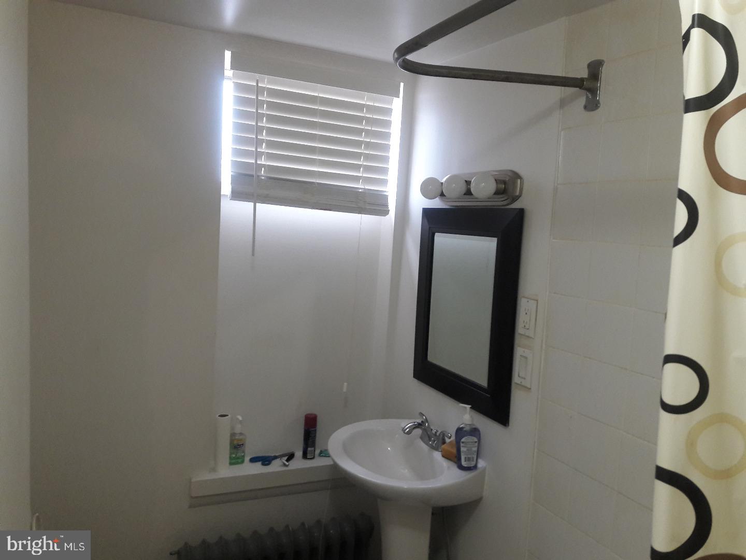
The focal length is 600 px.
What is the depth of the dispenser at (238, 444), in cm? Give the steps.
Edge pixels: (239, 415), (236, 465)
Real size: about 20.0 cm
Size in pixels = sqrt((239 - 236)^2 + (465 - 415)^2) = 50 px
Depth = focal length * real size / size in pixels = 600 * 20.0 / 50 = 240.0 cm
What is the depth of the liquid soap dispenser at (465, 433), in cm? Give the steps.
Edge pixels: (467, 404), (467, 471)
Real size: about 21.5 cm
Size in pixels = 471 - 404 = 67 px
Depth = focal length * real size / size in pixels = 600 * 21.5 / 67 = 192.5 cm
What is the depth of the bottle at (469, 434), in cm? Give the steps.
Edge pixels: (467, 404), (467, 471)
Real size: about 21.6 cm
Size in pixels = 471 - 404 = 67 px
Depth = focal length * real size / size in pixels = 600 * 21.6 / 67 = 193.4 cm
